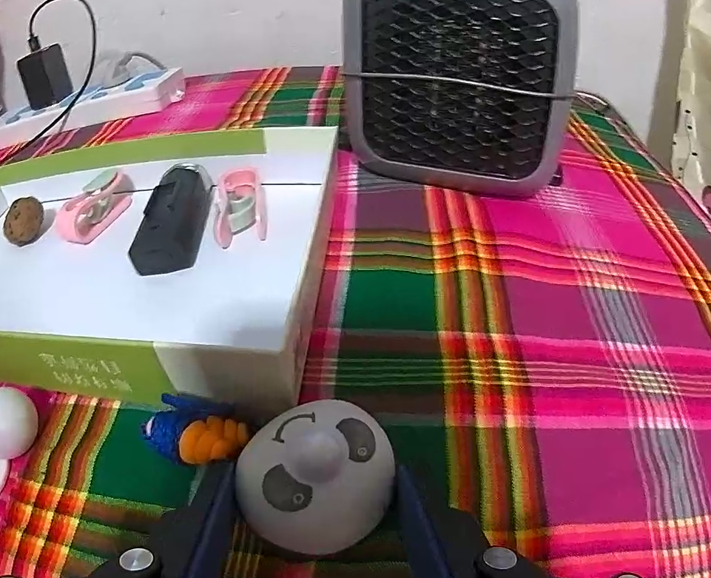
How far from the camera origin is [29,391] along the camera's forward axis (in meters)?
0.142

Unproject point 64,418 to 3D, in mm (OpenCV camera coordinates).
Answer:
(-105, 44, 135)

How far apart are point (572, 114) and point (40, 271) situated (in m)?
0.444

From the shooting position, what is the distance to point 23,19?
42.8cm

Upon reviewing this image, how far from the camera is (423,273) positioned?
19.2 centimetres

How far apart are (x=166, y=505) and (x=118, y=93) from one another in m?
0.391

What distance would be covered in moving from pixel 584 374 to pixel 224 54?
53.0 cm

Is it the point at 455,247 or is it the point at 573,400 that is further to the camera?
the point at 455,247

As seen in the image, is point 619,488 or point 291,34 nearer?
point 619,488

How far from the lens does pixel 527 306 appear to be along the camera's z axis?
7.06 inches

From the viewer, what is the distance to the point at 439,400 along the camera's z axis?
0.144m

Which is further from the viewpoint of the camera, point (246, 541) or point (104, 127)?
point (104, 127)

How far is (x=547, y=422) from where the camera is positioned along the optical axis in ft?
0.452

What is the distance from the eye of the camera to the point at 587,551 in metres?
0.104

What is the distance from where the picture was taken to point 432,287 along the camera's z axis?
7.29 inches

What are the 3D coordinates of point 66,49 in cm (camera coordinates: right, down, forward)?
(-37.7, -35.0, 47.1)

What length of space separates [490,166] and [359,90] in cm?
7.5

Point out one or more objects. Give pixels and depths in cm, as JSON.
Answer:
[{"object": "blue-and-orange knitted toy", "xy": [197, 431], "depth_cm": 11.6}, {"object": "grey fan heater", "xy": [456, 69], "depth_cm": 19.4}]
